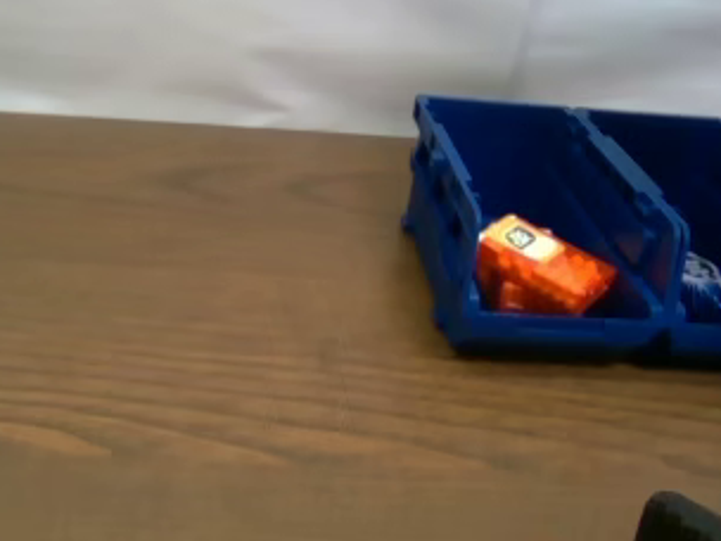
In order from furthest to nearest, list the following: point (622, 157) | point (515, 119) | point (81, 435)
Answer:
point (515, 119) → point (622, 157) → point (81, 435)

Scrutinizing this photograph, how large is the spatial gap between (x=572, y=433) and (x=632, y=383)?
2.22 inches

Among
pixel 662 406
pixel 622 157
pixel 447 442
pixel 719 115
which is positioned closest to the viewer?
pixel 447 442

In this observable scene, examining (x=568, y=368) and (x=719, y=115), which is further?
(x=719, y=115)

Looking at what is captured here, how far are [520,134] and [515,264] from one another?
0.116 meters

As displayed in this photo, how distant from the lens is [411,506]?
316 millimetres

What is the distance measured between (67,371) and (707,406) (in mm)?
307

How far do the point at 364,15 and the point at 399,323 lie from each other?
0.821 ft

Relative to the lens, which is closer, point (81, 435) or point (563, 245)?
point (81, 435)

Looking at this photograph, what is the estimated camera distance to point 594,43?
0.588m

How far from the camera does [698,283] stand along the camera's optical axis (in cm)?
43.9

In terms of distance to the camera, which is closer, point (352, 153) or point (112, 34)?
point (112, 34)

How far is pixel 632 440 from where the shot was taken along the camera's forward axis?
0.370 m

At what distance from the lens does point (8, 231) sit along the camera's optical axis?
43.3cm

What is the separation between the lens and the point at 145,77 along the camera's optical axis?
55.6 centimetres

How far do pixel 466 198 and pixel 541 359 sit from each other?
9.3 cm

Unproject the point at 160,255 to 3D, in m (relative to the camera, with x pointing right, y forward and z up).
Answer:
(-0.117, 0.436, 0.009)

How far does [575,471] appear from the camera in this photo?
348mm

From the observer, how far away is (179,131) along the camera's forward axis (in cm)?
57.6

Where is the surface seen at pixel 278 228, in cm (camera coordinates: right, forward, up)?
(-5.2, 47.9, 2.6)

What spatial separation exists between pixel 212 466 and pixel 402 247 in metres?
0.213

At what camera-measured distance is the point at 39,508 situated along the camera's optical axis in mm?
281

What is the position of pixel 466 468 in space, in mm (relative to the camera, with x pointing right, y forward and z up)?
(43, 338, -84)
